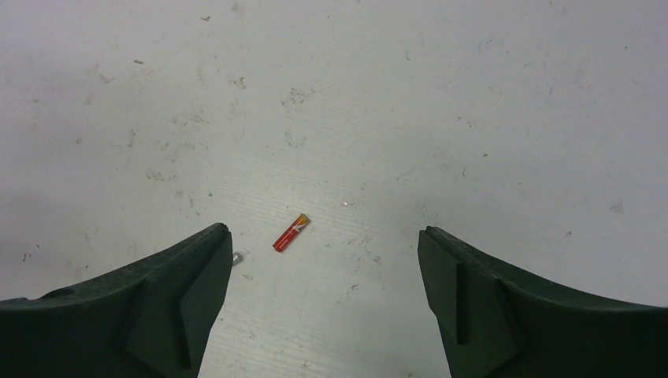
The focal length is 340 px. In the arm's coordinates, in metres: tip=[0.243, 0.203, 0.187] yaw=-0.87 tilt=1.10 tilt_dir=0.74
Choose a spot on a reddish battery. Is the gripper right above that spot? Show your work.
Reddish battery: pixel (291, 232)
Going straight down, the gripper lands at: (341, 250)
Gap right in the picture ≈ -0.048 m
Gap up in the picture ≈ 0.016 m
Picture right, in the arm's axes = (cos(yaw), sin(yaw)) = (cos(-0.87), sin(-0.87)) = (0.645, -0.764)
Picture up, in the arm's axes = (-sin(yaw), cos(yaw)) = (0.764, 0.645)
Move = gap right · picture right + gap up · picture up = -0.048 · (0.645, -0.764) + 0.016 · (0.764, 0.645) = (-0.019, 0.047) m
Target = tip + move = (0.243, 0.203) + (-0.019, 0.047) = (0.224, 0.250) m
Distance to move = √((-0.019)² + 0.047²) = 0.051 m
Lined up (within 0.02 m)? 0.051 ≥ 0.02, so no
